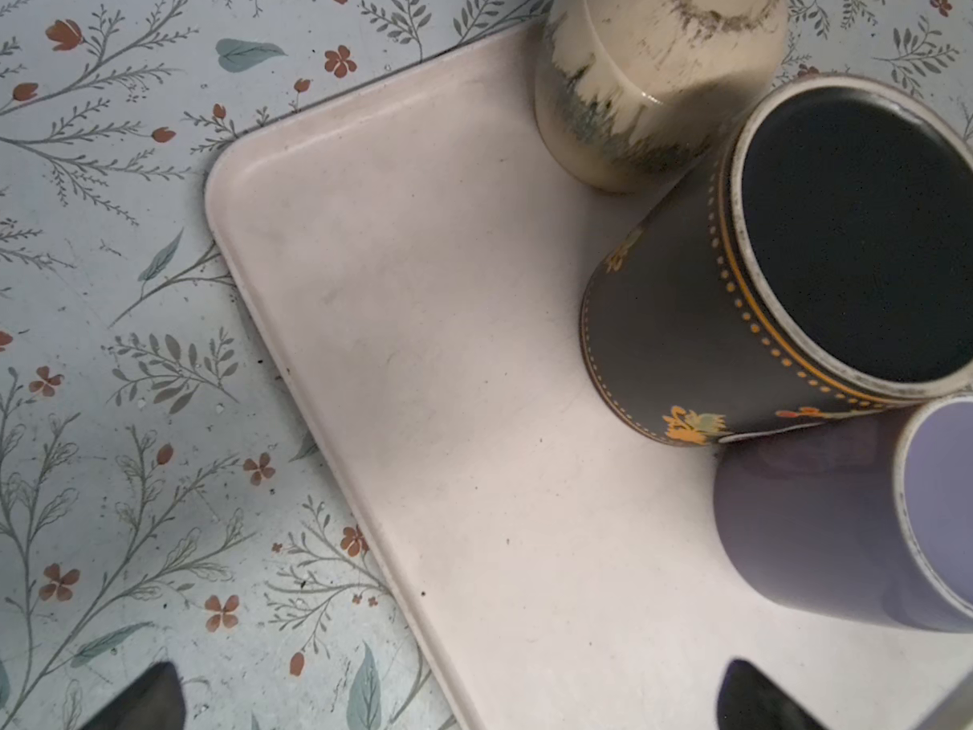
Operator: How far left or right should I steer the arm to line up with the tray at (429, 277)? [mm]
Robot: 9 mm to the left
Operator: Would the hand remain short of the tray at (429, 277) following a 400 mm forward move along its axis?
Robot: no
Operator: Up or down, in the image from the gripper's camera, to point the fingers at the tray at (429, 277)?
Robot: up
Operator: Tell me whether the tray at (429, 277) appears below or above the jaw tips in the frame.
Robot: above
